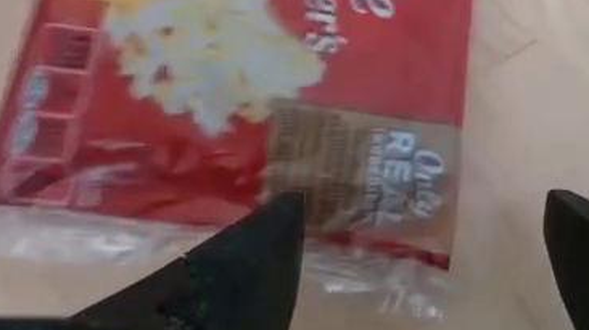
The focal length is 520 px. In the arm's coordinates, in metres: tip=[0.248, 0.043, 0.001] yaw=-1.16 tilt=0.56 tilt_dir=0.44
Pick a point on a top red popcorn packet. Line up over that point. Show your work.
Top red popcorn packet: pixel (238, 73)
Going straight down, the gripper lands at: (422, 210)
Error right in the image ≈ -0.040 m
Error up in the image ≈ 0.029 m
Image right, in the arm's axes = (cos(yaw), sin(yaw)) = (cos(-1.16), sin(-1.16)) = (0.399, -0.917)
Image up, in the arm's axes = (-sin(yaw), cos(yaw)) = (0.917, 0.399)
Move = error right × image right + error up × image up = -0.040 × (0.399, -0.917) + 0.029 × (0.917, 0.399) = (0.011, 0.048) m
Target = tip + move = (0.248, 0.043) + (0.011, 0.048) = (0.259, 0.091) m
Length of the move = √(0.011² + 0.048²) = 0.049 m
Already lined up (within 0.02 m)? 0.049 ≥ 0.02, so no
